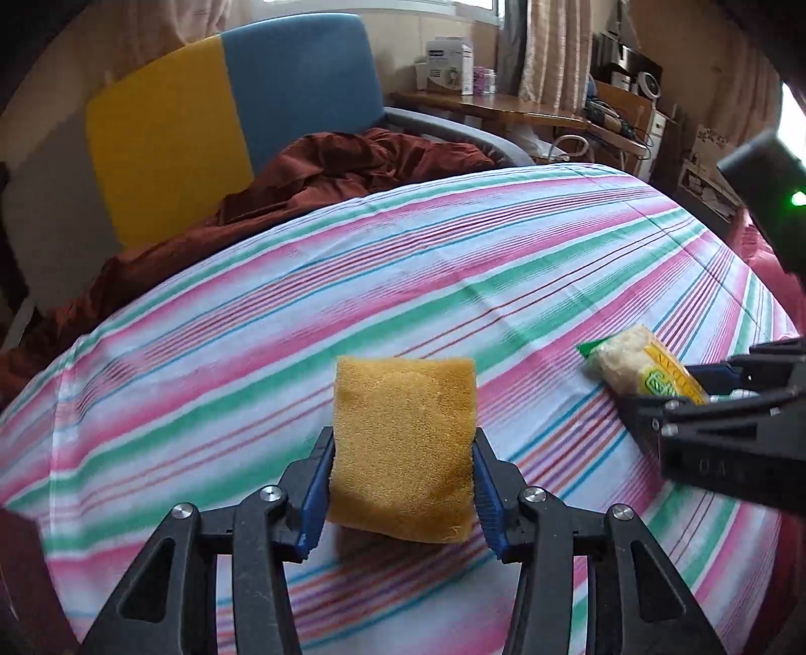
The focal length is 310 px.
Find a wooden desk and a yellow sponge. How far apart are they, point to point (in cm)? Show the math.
Wooden desk: at (504, 105), depth ≈ 64.4 cm
Yellow sponge: at (403, 444), depth ≈ 10.3 cm
Offset in the image plane ≈ 80.5 cm
Depth offset = 64.4 - 10.3 = 54.1 cm
Straight-line distance = sqrt(offset in the image plane^2 + depth offset^2) = sqrt(80.5^2 + 54.1^2) = 97.0 cm
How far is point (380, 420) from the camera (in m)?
0.11
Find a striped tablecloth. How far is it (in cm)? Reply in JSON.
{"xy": [352, 281], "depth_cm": 20.0}
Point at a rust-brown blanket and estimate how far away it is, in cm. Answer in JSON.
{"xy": [342, 171], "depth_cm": 39.2}
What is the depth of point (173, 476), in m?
0.12
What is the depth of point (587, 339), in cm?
16.9
